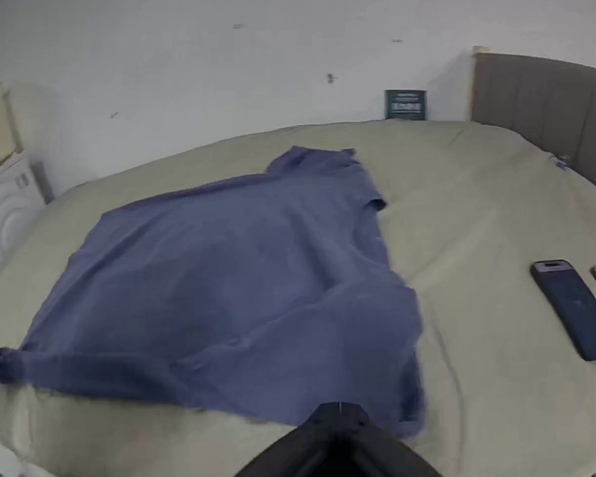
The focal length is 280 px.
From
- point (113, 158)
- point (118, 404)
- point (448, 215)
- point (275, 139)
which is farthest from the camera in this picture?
point (113, 158)

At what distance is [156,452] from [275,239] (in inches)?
11.58

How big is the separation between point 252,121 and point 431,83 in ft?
2.522

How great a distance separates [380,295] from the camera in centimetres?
26.4

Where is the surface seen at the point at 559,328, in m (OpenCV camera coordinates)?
(0.277, 0.085, 0.197)

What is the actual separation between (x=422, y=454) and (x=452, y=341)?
0.113m

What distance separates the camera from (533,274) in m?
0.262

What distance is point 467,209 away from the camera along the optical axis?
387 mm

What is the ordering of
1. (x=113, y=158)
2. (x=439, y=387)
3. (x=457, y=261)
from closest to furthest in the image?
(x=439, y=387), (x=457, y=261), (x=113, y=158)

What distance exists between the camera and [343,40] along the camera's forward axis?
3.101ft

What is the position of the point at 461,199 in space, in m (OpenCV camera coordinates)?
(0.267, -0.073, 0.411)

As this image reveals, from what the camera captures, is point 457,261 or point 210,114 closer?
point 457,261

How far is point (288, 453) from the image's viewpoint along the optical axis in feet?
0.212

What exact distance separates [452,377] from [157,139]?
4.513ft

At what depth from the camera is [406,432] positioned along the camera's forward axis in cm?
16.2

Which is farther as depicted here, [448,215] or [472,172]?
[472,172]

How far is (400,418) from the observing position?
0.173 meters

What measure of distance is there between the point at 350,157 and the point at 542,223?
38.8cm

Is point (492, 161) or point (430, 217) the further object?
point (492, 161)

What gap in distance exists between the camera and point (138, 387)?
0.222 metres

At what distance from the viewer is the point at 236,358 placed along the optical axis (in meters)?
0.235

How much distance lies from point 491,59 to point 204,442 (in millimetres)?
1273

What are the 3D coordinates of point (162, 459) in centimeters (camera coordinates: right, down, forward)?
(-12.9, 18.1, 17.5)
